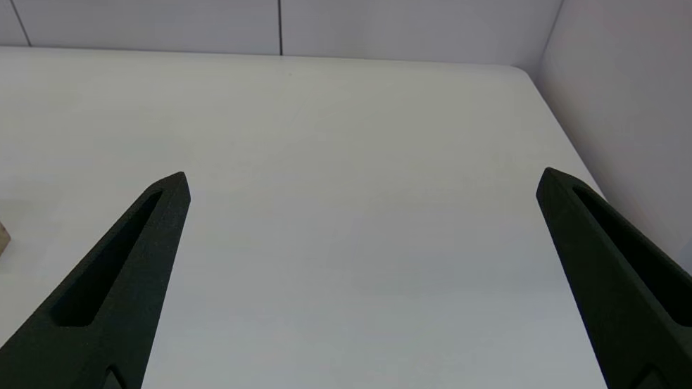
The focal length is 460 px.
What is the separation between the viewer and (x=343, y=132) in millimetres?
554

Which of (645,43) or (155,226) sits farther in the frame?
(645,43)

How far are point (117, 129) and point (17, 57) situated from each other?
0.293 metres

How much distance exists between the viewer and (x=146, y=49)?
0.691 metres

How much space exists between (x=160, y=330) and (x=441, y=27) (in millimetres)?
569

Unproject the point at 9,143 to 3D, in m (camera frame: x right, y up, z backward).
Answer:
(-0.384, 0.058, -0.493)

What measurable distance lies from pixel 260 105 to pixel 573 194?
51.9cm

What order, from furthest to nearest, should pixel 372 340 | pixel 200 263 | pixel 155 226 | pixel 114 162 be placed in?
1. pixel 114 162
2. pixel 200 263
3. pixel 372 340
4. pixel 155 226

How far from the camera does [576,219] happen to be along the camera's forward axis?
0.354ft

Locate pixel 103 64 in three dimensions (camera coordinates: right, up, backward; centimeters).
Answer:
(-36.4, 19.5, -66.1)

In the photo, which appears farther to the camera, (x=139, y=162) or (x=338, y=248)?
(x=139, y=162)

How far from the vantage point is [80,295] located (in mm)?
81

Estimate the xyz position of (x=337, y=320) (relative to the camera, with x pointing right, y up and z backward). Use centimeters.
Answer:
(-0.7, -9.7, -34.9)

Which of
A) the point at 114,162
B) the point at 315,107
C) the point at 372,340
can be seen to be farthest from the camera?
the point at 315,107

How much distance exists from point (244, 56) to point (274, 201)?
35.0 cm

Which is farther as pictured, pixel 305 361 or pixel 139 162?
pixel 139 162

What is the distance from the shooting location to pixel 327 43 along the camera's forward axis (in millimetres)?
695

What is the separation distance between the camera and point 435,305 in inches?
14.42

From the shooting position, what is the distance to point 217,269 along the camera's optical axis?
0.377 metres

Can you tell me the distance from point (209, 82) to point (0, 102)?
0.876 feet

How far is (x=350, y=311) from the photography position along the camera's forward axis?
1.165 ft

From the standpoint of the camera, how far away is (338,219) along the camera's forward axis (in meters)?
0.435

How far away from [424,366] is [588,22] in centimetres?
50.5
